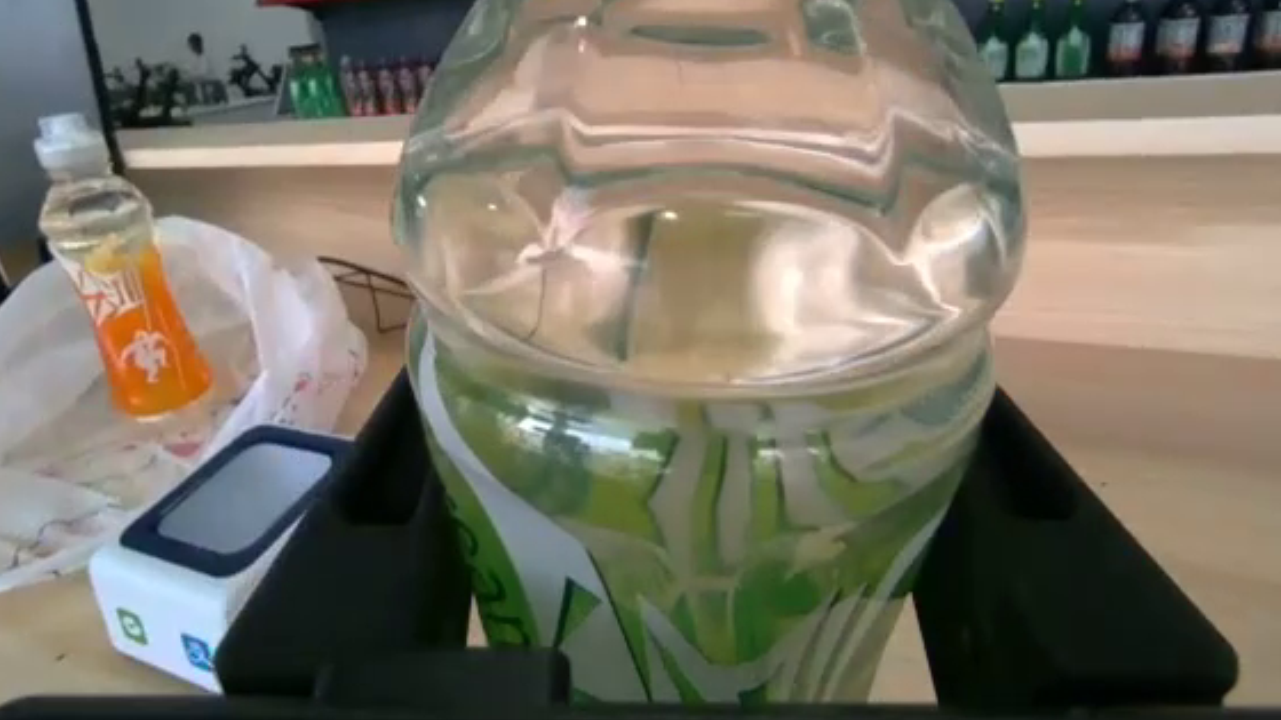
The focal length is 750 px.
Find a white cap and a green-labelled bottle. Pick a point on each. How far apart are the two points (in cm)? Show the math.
White cap: pixel (72, 152), depth ≈ 49.9 cm
Green-labelled bottle: pixel (1073, 44), depth ≈ 152.2 cm
Offset in the image plane ≈ 137.9 cm
Depth offset = 152.2 - 49.9 = 102.3 cm
Straight-line distance = sqrt(offset in the image plane^2 + depth offset^2) = sqrt(137.9^2 + 102.3^2) = 171.7 cm
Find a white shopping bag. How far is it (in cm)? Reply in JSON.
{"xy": [30, 472], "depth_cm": 52.0}
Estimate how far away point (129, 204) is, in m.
0.524
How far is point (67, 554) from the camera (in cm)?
40.6
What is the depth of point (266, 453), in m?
0.389
